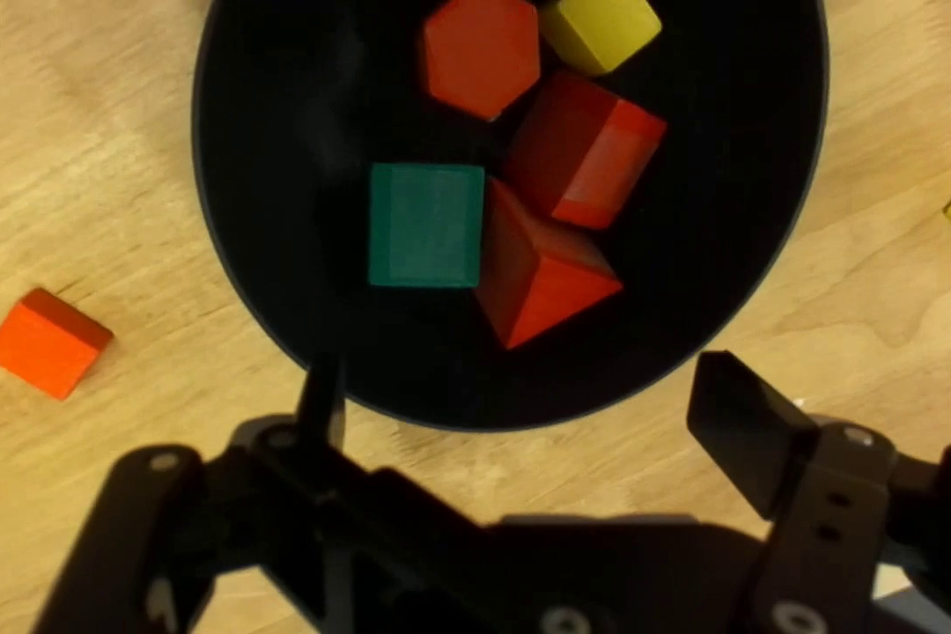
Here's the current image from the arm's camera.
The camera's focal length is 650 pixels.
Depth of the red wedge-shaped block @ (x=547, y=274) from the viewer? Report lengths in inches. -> 7.9in
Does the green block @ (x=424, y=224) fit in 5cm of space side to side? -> yes
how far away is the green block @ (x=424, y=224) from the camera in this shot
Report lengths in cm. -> 21.1cm
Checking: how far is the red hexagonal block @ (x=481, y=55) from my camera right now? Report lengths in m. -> 0.194m
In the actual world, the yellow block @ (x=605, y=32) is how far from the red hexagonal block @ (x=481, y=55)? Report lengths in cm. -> 4.0cm
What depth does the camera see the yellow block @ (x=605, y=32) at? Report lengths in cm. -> 19.9cm
